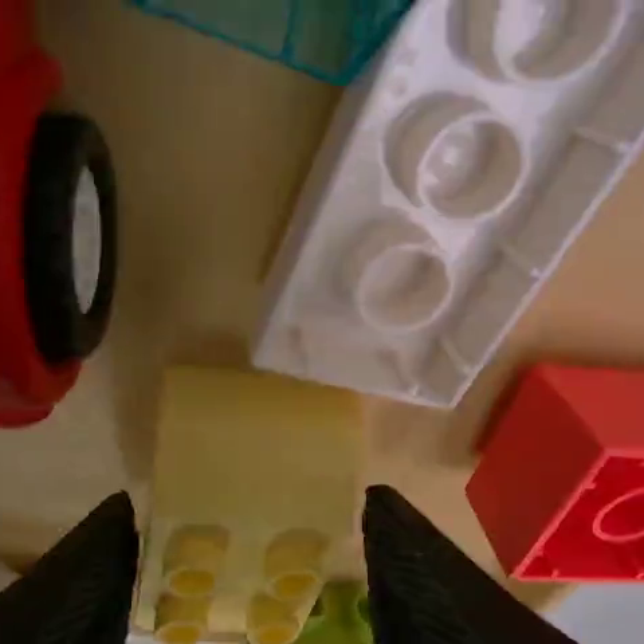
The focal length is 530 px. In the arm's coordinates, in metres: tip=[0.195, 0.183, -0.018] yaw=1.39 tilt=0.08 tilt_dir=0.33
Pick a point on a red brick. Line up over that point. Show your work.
Red brick: at (534, 458)
Spot straight below the gripper: (253, 517)
Offset right in the image ~ 0.046 m
Offset up in the image ~ 0.017 m
Image right, in the arm's axes = (cos(yaw), sin(yaw)) = (cos(1.39), sin(1.39)) = (0.180, 0.984)
Image up, in the arm's axes = (-sin(yaw), cos(yaw)) = (-0.984, 0.180)
Move = offset right * image right + offset up * image up = 0.046 * (0.180, 0.984) + 0.017 * (-0.984, 0.180) = (-0.008, 0.048) m
Goal = tip + move = (0.195, 0.183) + (-0.008, 0.048) = (0.187, 0.231) m
Length of the move = sqrt((-0.008)**2 + 0.048**2) = 0.049 m
Lined up already (within 0.02 m)? 0.049 >= 0.02, so no
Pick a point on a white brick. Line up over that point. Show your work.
White brick: at (333, 324)
Spot straight below the gripper: (253, 517)
Offset right in the image ~ 0.011 m
Offset up in the image ~ 0.041 m
Image right, in the arm's axes = (cos(yaw), sin(yaw)) = (cos(1.39), sin(1.39)) = (0.180, 0.984)
Image up, in the arm's axes = (-sin(yaw), cos(yaw)) = (-0.984, 0.180)
Move = offset right * image right + offset up * image up = 0.011 * (0.180, 0.984) + 0.041 * (-0.984, 0.180) = (-0.038, 0.018) m
Goal = tip + move = (0.195, 0.183) + (-0.038, 0.018) = (0.157, 0.201) m
Length of the move = sqrt((-0.038)**2 + 0.018**2) = 0.042 m
Lined up already (within 0.02 m)? 0.042 >= 0.02, so no
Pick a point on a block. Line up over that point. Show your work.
Block: at (259, 458)
Spot straight below the gripper: (253, 517)
Offset right in the image ~ 0.000 m
Offset up in the image ~ 0.021 m
Image right, in the arm's axes = (cos(yaw), sin(yaw)) = (cos(1.39), sin(1.39)) = (0.180, 0.984)
Image up, in the arm's axes = (-sin(yaw), cos(yaw)) = (-0.984, 0.180)
Move = offset right * image right + offset up * image up = 0.000 * (0.180, 0.984) + 0.021 * (-0.984, 0.180) = (-0.021, 0.004) m
Goal = tip + move = (0.195, 0.183) + (-0.021, 0.004) = (0.174, 0.187) m
Length of the move = sqrt((-0.021)**2 + 0.004**2) = 0.021 m
Lined up already (within 0.02 m)? 0.021 >= 0.02, so no
